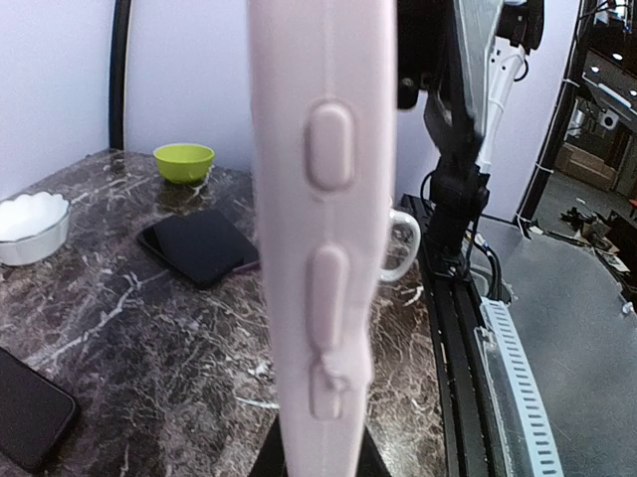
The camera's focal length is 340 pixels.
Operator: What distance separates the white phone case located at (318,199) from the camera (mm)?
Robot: Approx. 38 millimetres
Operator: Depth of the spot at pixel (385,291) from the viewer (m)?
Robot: Approx. 0.414 metres
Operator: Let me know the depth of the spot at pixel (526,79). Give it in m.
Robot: Approx. 0.556 metres
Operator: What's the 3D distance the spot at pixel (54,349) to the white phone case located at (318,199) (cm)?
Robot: Approx. 33.0 centimetres
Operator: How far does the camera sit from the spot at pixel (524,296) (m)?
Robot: Approx. 0.449 metres
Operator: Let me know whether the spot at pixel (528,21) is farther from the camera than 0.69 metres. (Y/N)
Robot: N
